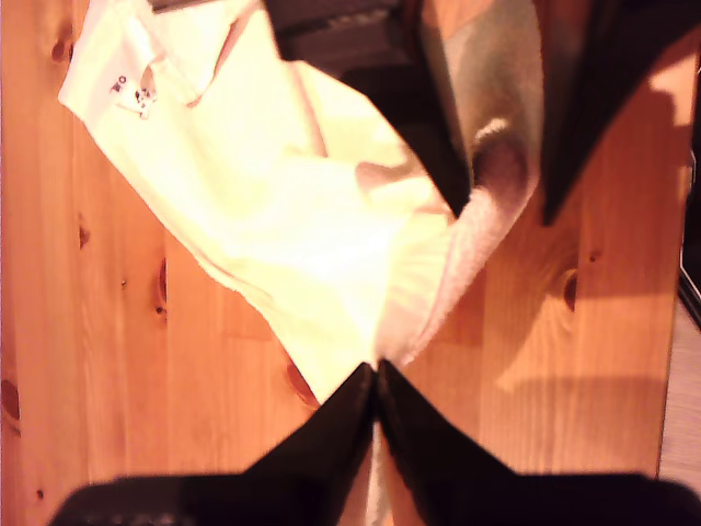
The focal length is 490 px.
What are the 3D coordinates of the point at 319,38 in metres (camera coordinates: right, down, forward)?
(-0.009, -0.047, 0.101)

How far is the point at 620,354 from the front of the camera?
24.5 centimetres

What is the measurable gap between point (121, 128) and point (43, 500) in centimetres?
34.9

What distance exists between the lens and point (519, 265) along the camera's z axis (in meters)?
0.26

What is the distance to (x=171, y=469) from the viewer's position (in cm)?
38.4

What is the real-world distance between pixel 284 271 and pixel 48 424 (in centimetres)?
29.2

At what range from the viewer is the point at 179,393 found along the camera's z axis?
37.3 centimetres

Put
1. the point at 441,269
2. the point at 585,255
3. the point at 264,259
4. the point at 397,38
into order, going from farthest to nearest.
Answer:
the point at 264,259 → the point at 585,255 → the point at 441,269 → the point at 397,38

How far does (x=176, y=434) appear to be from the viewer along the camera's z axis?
378 millimetres

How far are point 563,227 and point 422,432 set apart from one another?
0.19 metres

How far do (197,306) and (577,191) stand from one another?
260mm

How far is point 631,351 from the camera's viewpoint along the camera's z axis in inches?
9.56

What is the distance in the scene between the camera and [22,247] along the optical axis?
43.4 cm

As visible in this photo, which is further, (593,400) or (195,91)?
(195,91)

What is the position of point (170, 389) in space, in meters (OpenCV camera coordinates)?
(-0.146, 0.088, 0.377)

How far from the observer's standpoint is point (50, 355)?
432mm

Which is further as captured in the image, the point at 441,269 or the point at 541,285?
the point at 541,285

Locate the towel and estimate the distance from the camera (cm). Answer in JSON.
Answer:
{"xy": [297, 219], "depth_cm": 31.4}
